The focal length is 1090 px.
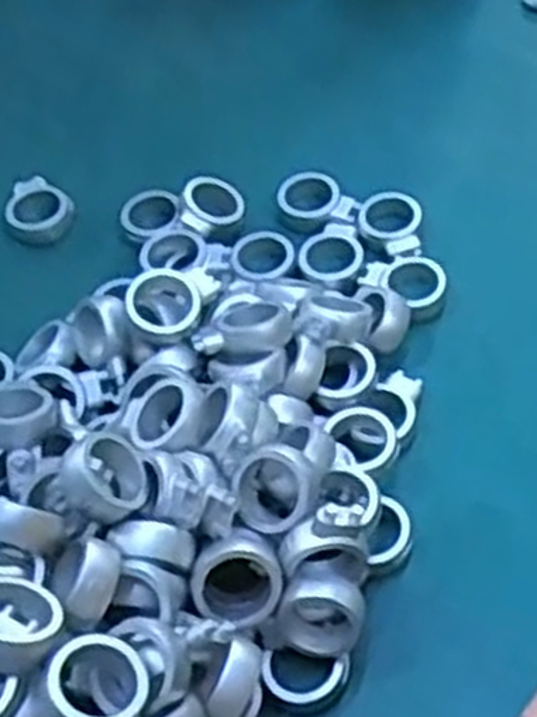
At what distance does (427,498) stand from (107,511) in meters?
0.112

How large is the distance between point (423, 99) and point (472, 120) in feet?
0.089

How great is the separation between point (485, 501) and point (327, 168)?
16.7 cm

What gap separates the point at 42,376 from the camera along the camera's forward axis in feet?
1.285

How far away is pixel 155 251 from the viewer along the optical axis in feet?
1.431

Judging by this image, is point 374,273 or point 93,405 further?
point 374,273

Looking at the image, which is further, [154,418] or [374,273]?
[374,273]

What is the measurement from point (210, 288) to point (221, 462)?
0.256ft

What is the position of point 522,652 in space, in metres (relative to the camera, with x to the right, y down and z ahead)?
(0.080, 0.092, 0.336)

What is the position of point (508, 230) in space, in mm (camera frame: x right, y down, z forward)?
(99, -53, 442)

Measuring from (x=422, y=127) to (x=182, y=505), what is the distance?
23.1 cm

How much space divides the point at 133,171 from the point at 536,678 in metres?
0.276

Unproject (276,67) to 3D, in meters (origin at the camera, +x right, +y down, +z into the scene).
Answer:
(0.005, -0.137, 0.516)

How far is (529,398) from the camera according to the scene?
1.287 ft

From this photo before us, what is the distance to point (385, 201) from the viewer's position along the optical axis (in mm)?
446

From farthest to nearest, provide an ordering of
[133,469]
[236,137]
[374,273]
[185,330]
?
[236,137] > [374,273] > [185,330] > [133,469]

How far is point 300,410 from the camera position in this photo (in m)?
0.381

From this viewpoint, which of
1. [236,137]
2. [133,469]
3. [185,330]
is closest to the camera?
[133,469]

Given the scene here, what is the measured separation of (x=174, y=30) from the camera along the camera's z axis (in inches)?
21.61

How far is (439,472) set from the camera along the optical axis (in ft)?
1.225

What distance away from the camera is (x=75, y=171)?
49.0cm

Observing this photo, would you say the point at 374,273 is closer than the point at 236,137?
Yes

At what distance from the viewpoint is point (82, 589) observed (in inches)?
11.80
